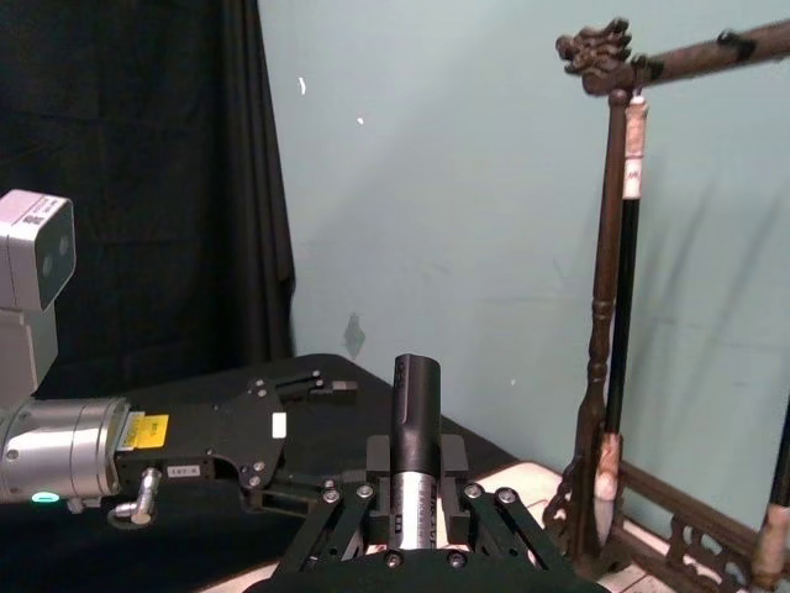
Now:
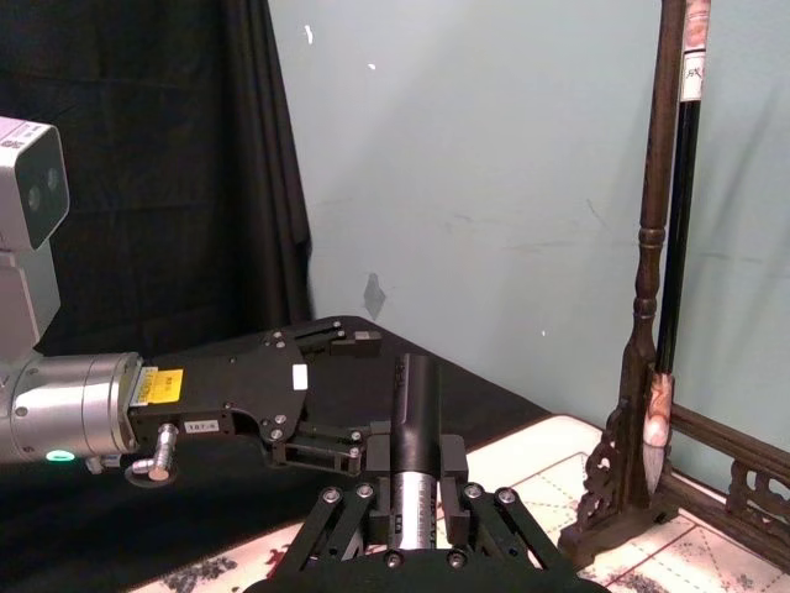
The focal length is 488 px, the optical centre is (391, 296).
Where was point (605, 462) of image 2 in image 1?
[560, 513]
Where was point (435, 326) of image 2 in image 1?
hidden
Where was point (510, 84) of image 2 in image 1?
[486, 150]
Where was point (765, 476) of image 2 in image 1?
[699, 531]
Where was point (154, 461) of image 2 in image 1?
[137, 505]
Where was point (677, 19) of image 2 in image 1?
[621, 125]
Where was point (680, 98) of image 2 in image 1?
[623, 194]
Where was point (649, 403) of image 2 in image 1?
[600, 460]
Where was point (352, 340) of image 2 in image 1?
[329, 390]
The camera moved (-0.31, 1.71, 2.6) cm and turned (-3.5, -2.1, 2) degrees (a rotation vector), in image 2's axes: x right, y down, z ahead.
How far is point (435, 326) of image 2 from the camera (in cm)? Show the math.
In image 1: hidden, so can't triangulate
Depth by eye ~ 63.0 cm
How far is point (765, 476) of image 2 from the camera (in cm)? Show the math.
In image 1: (699, 531)
Lens distortion: small
Corrected for the turn = (699, 531) rotated by (3.5, 2.1, -2) degrees = (723, 489)
Disparity in x = 723 - 765 = -42 px
Pixels from centre = 723 - 391 = 332 px
Depth = (focal length * move right - pixels from centre * move ahead) / disparity = (488 * (-0.31) - 332 * 2.6) / (-42) = (-151.28 - 863.2) / (-42) = -1014.48 / (-42) = 24.2 cm
